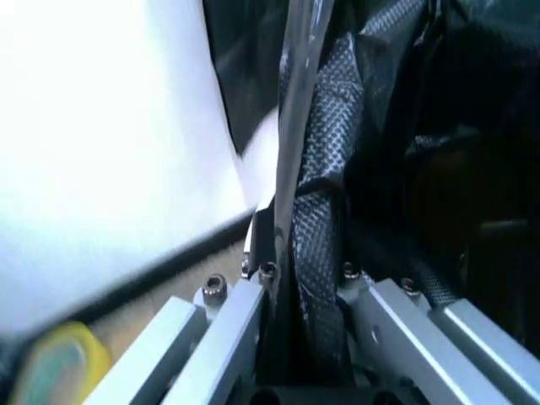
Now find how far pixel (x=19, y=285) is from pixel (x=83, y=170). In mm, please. 183mm
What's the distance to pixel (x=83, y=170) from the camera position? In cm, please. 37.4cm
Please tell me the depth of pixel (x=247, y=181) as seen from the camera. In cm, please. 49.4cm
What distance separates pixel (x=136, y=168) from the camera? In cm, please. 40.1cm
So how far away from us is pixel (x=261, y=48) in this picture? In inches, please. 14.0in
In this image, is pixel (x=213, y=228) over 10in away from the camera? yes
